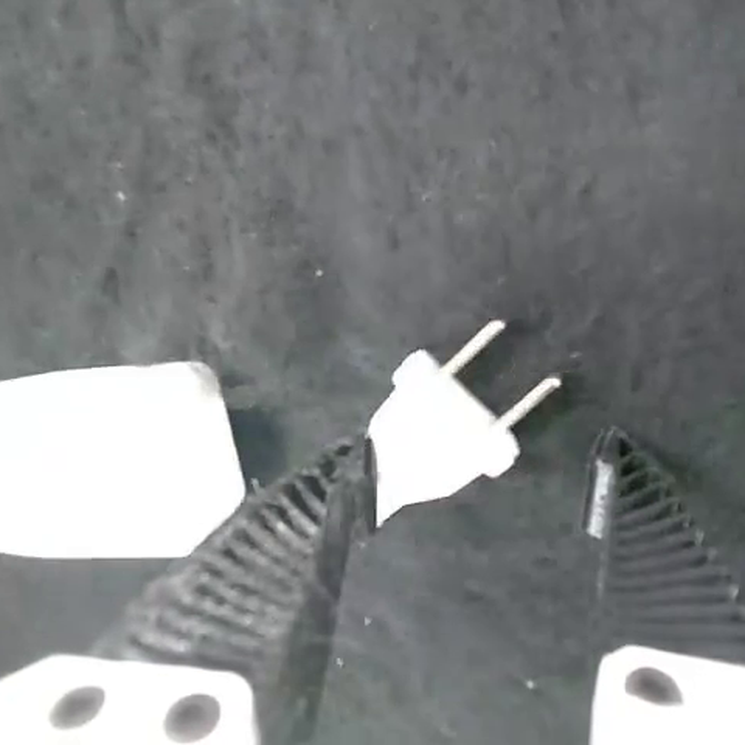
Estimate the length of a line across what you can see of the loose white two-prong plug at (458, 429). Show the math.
Real span ≈ 2.4 cm
Edges: (425, 352), (479, 477)
Span in pixels = √((479 − 425)² + (477 − 352)²) = 136 px
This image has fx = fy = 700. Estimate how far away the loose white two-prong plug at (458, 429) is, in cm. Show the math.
Distance from the camera = focal length × real span ÷ span in pixels = 700 × 2.4 ÷ 136 = 12.4 cm
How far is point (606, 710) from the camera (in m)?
0.072
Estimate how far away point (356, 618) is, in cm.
14.0
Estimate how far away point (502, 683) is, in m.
0.138
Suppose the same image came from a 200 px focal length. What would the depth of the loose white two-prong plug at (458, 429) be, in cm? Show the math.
Distance from the camera = focal length × real span ÷ span in pixels = 200 × 2.4 ÷ 136 = 3.5 cm
